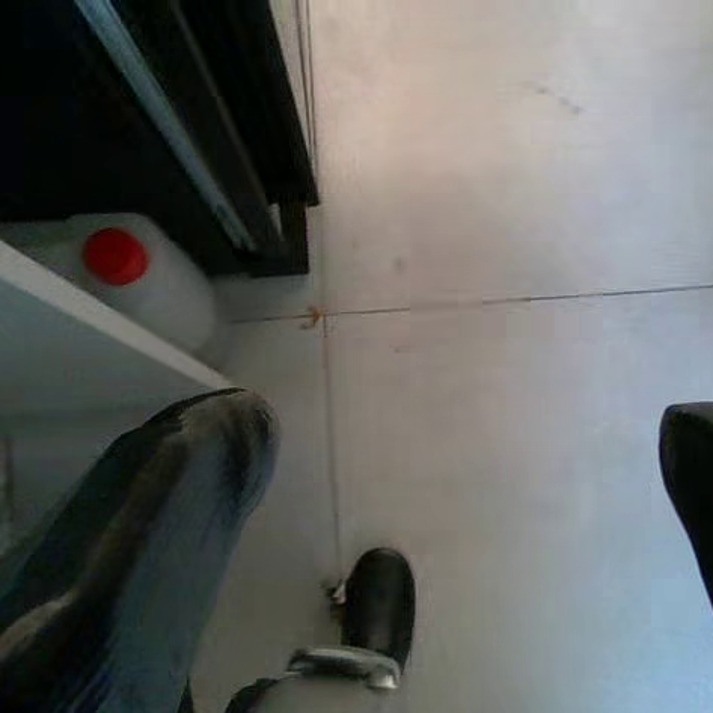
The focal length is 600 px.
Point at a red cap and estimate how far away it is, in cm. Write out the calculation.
Position in the image: (131, 270)
Endpoints: (115, 228), (115, 285)
Apparent size = 285 − 228 = 57 px
Physical size ≈ 4.5 cm
Depth = focal length × physical size ÷ apparent size = 600 × 4.5 ÷ 57 = 47.4 cm
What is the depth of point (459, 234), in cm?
70.1
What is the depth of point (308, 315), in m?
0.680
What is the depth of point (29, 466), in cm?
64.6
